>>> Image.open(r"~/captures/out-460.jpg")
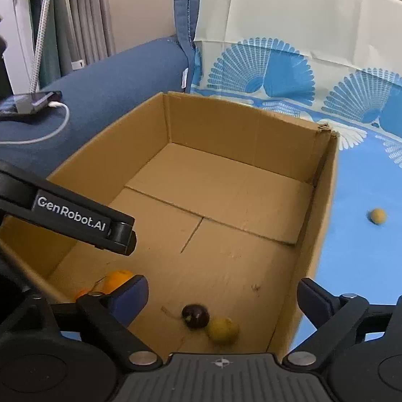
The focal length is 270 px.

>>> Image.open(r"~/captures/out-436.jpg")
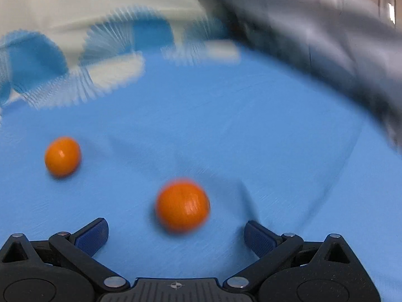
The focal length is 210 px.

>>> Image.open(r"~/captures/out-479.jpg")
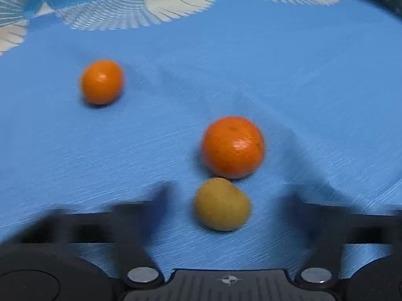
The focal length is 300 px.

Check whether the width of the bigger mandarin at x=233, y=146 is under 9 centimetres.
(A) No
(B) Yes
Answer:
(B)
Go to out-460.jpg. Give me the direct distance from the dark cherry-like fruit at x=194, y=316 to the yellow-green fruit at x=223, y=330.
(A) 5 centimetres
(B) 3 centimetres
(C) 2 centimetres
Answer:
(B)
